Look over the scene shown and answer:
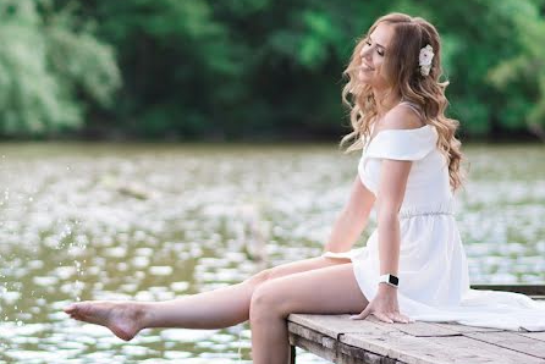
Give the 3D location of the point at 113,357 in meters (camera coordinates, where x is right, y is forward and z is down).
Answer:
(-0.95, 9.79, 1.04)

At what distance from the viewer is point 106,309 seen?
275 inches

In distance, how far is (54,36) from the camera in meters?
43.8

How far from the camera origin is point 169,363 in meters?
9.59

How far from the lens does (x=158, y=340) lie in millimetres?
10598

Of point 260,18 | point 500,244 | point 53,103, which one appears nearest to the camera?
point 500,244

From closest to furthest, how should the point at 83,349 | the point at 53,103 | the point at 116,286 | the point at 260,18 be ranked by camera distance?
the point at 83,349 < the point at 116,286 < the point at 53,103 < the point at 260,18

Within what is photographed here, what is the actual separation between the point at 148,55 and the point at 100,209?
1149 inches

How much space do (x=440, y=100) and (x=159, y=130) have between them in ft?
139

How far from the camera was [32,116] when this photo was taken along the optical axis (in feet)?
137

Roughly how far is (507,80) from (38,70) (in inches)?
513

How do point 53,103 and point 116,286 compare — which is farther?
point 53,103

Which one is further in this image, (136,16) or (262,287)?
(136,16)

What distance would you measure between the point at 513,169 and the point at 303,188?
6966mm

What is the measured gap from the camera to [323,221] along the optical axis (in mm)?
19348

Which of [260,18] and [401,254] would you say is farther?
[260,18]

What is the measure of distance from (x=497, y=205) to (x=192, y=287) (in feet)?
31.0

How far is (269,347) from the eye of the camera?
688 centimetres

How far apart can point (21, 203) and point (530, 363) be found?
16.7m

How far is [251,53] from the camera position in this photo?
5001 centimetres

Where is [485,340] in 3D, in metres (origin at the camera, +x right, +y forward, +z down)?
(0.81, 6.30, 0.60)

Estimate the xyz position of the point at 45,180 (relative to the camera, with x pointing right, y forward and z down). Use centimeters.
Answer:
(-366, 2659, -3)

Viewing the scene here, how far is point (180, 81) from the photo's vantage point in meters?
50.0
